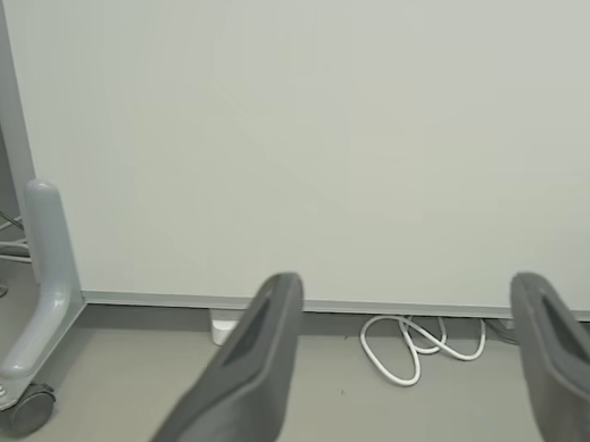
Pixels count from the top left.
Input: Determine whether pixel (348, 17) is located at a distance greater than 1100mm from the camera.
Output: Nope.
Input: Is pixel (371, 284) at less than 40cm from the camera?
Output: Nope.
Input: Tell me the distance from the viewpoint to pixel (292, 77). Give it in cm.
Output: Roughly 67.2cm.
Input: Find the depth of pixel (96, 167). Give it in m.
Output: Roughly 0.756m.
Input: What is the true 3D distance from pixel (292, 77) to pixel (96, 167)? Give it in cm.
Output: Roughly 27.2cm.
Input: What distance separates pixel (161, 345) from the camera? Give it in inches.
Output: Roughly 33.6in.
